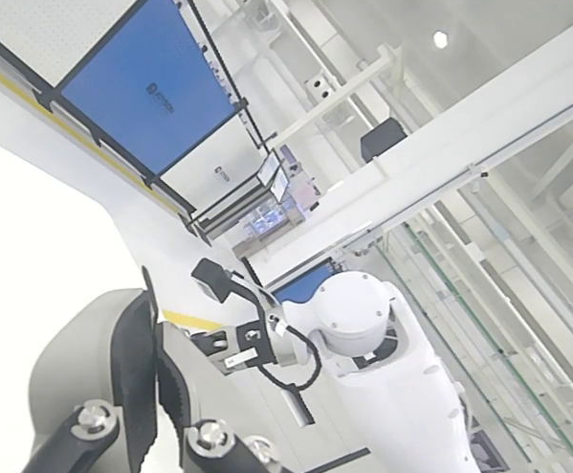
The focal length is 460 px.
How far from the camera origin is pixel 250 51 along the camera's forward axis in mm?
5761

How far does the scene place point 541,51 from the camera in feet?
13.00

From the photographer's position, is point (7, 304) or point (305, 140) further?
point (305, 140)

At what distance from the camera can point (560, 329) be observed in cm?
548.1

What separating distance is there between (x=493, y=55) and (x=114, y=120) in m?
3.66

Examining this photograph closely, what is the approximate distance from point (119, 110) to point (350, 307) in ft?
8.88

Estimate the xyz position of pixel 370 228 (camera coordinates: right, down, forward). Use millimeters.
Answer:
(678, -40, 4178)

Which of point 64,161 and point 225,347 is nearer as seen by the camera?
point 225,347

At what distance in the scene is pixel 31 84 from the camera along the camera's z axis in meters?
2.30

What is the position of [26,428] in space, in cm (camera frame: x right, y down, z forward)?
(-20.8, 15.4, 29.1)

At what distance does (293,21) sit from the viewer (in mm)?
5755

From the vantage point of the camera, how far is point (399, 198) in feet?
13.53

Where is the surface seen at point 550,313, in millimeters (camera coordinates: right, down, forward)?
(2698, 884, 5513)

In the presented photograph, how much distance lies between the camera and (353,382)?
0.47m

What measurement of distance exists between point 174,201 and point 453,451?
11.585 ft

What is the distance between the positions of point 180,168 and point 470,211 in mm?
3631

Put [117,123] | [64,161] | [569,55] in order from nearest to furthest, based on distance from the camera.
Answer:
[64,161] → [117,123] → [569,55]

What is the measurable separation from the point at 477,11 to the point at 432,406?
5.10m

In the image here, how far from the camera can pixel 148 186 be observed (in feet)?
11.18

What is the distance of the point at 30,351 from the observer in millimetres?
356

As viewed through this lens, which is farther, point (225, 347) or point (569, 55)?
point (569, 55)

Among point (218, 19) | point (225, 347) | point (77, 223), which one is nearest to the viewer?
point (225, 347)

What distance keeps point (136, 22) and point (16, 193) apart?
2.25 meters
